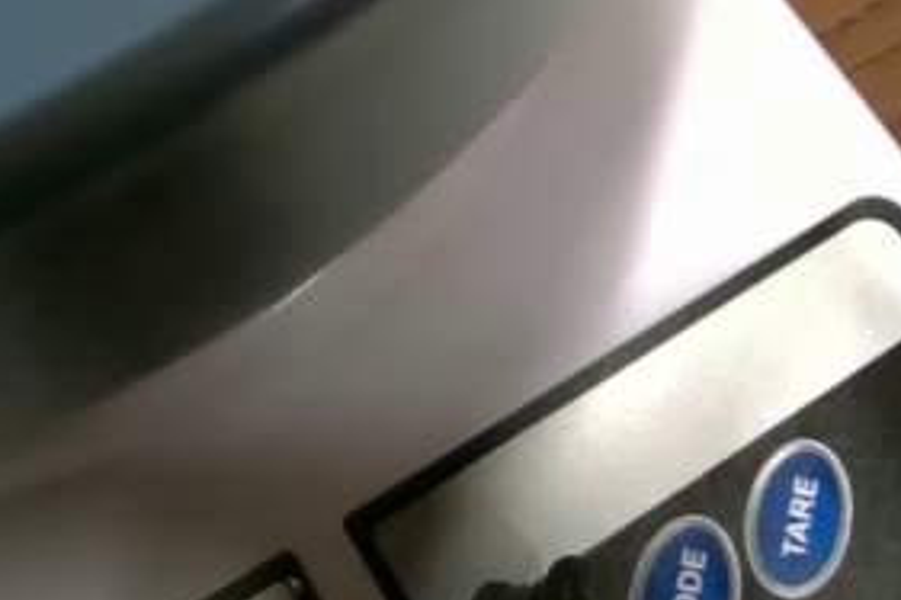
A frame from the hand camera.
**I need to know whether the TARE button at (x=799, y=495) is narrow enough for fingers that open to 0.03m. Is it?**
yes

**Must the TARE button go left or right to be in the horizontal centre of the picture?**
left

